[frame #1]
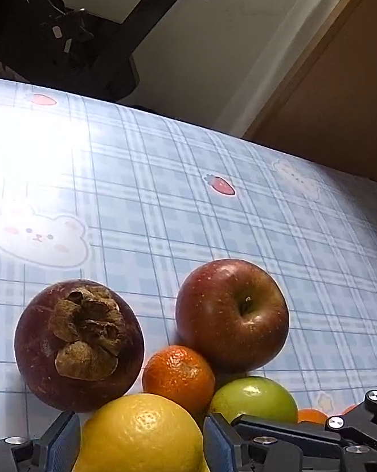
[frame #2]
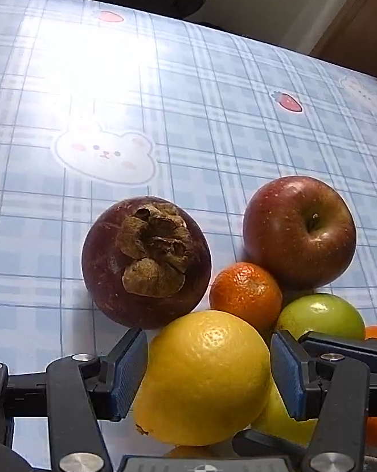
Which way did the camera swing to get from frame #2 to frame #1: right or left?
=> right
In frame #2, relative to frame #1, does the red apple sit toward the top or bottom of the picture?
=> top
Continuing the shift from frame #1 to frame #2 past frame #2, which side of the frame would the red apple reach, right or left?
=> right
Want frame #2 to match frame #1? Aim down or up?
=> up
